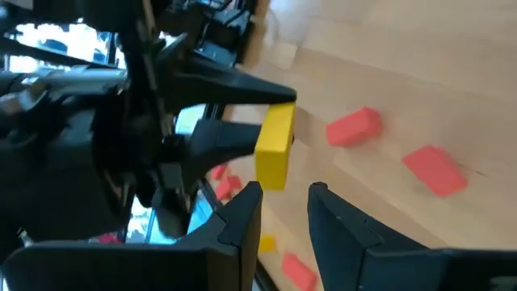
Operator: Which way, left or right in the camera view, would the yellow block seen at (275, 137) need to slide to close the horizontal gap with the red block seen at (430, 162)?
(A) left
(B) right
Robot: B
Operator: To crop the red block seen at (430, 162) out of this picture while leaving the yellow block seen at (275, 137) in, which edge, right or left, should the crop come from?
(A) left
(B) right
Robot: B
